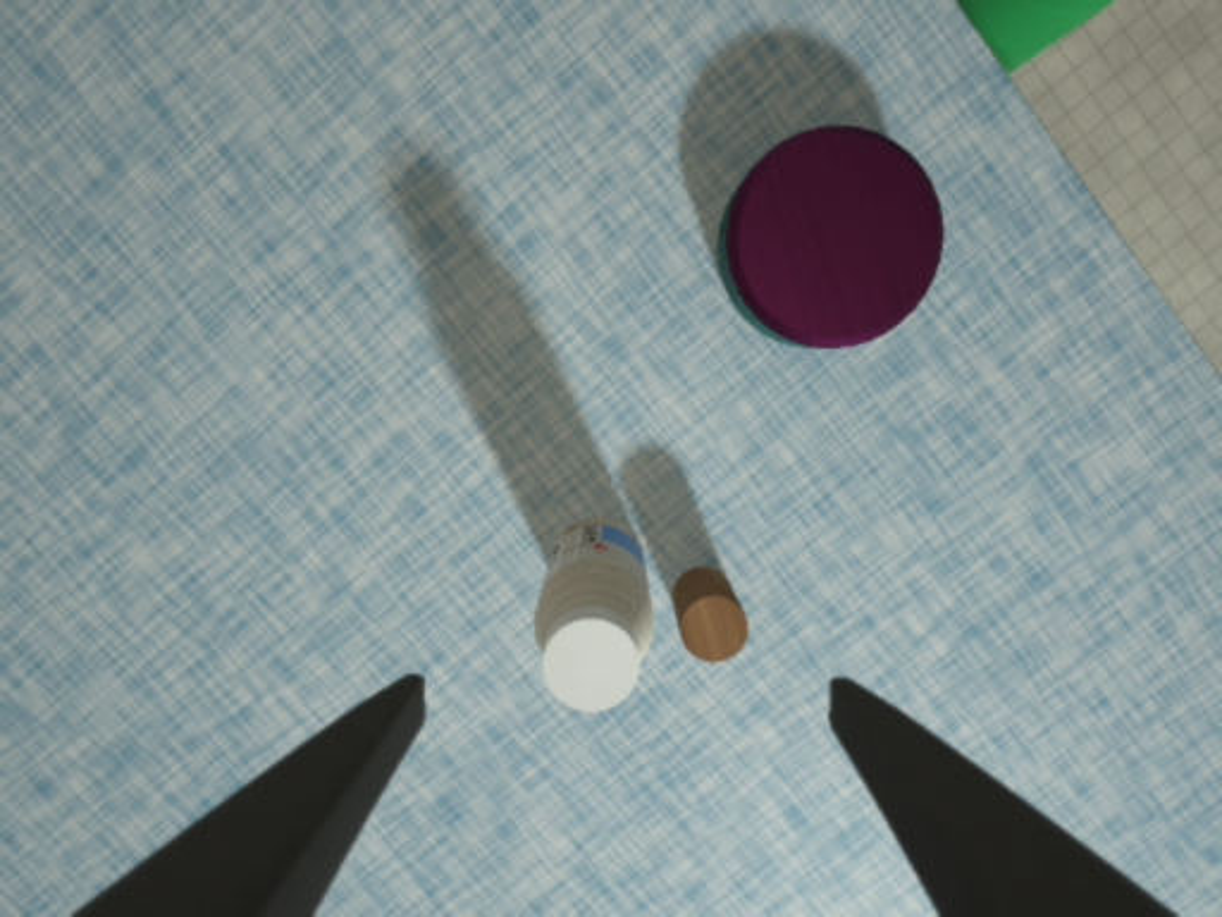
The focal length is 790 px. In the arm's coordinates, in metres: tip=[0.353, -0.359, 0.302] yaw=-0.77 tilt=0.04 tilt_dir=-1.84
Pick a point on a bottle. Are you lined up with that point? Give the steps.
Bottle: pixel (595, 614)
Spot straight below the gripper: (618, 497)
Gap right in the image ≈ -0.009 m
Gap up in the image ≈ -0.015 m
Image right, in the arm's axes = (cos(yaw), sin(yaw)) = (cos(-0.77), sin(-0.77)) = (0.718, -0.696)
Image up, in the arm's axes = (-sin(yaw), cos(yaw)) = (0.696, 0.718)
Move = gap right × image right + gap up × image up = -0.009 × (0.718, -0.696) + (-0.015) × (0.696, 0.718) = (-0.017, -0.005) m
New position = tip + move = (0.353, -0.359) + (-0.017, -0.005) = (0.336, -0.364) m
Length of the move = √((-0.017)² + (-0.005)²) = 0.018 m
Lined up (within 0.02 m)? 0.018 < 0.02, so yes
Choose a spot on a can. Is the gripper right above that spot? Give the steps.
Can: pixel (831, 239)
Spot straight below the gripper: (618, 497)
Gap right in the image ≈ 0.082 m
Gap up in the image ≈ 0.108 m
Image right, in the arm's axes = (cos(yaw), sin(yaw)) = (cos(-0.77), sin(-0.77)) = (0.718, -0.696)
Image up, in the arm's axes = (-sin(yaw), cos(yaw)) = (0.696, 0.718)
Move = gap right × image right + gap up × image up = 0.082 × (0.718, -0.696) + 0.108 × (0.696, 0.718) = (0.134, 0.020) m
New position = tip + move = (0.353, -0.359) + (0.134, 0.020) = (0.487, -0.339) m
Length of the move = √(0.134² + 0.020²) = 0.135 m
Lined up (within 0.02 m)? 0.135 ≥ 0.02, so no
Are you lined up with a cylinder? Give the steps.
Cylinder: pixel (710, 614)
Spot straight below the gripper: (618, 497)
Gap right in the image ≈ 0.036 m
Gap up in the image ≈ -0.040 m
Image right, in the arm's axes = (cos(yaw), sin(yaw)) = (cos(-0.77), sin(-0.77)) = (0.718, -0.696)
Image up, in the arm's axes = (-sin(yaw), cos(yaw)) = (0.696, 0.718)
Move = gap right × image right + gap up × image up = 0.036 × (0.718, -0.696) + (-0.040) × (0.696, 0.718) = (-0.002, -0.054) m
New position = tip + move = (0.353, -0.359) + (-0.002, -0.054) = (0.351, -0.413) m
Length of the move = √((-0.002)² + (-0.054)²) = 0.054 m
Lined up (within 0.02 m)? 0.054 ≥ 0.02, so no
